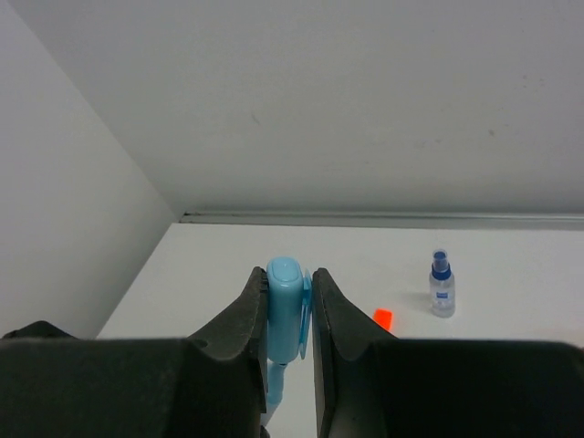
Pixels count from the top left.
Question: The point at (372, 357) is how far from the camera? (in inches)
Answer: 1.6 inches

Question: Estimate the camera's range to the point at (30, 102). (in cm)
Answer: 66.5 centimeters

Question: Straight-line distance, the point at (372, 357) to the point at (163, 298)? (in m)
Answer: 0.732 meters

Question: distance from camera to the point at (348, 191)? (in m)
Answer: 0.719 meters

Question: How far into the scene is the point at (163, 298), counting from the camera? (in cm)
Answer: 70.6 centimeters

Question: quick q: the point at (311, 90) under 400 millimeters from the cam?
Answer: no

